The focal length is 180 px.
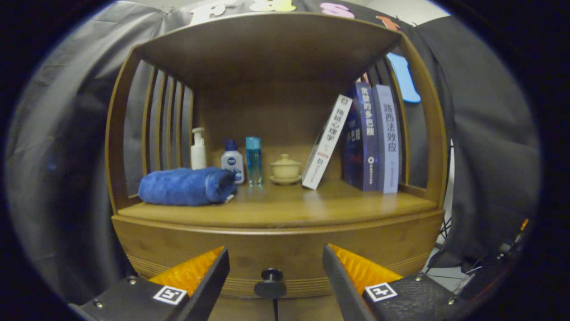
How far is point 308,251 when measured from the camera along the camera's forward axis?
0.19 meters

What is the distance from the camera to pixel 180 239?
0.19 m

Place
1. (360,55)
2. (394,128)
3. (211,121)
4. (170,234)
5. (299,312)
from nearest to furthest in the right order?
1. (299,312)
2. (170,234)
3. (394,128)
4. (360,55)
5. (211,121)

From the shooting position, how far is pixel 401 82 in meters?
0.61

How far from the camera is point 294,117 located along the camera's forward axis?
1.853 feet

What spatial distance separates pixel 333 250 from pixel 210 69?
53.1 cm

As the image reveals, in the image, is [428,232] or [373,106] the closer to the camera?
[428,232]

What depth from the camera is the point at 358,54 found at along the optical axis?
14.02 inches

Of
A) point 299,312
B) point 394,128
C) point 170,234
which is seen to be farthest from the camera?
point 394,128

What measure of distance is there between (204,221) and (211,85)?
51.8 cm

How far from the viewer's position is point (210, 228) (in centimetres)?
20.0

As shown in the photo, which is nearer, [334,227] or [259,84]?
[334,227]

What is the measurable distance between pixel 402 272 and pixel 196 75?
2.318 feet

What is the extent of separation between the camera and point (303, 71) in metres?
0.49

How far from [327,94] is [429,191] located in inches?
18.10

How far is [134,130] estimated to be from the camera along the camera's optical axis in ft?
1.72

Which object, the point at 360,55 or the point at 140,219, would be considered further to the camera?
the point at 360,55

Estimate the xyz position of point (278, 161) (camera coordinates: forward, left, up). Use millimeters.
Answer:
(471, 16, -3)

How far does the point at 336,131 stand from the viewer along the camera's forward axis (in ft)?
1.28

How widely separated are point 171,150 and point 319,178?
14.96 inches

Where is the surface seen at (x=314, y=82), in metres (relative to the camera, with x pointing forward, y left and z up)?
(0.562, -0.100, 0.306)

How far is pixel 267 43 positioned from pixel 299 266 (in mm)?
474

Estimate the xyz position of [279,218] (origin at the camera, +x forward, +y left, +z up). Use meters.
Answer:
(0.221, 0.007, -0.084)
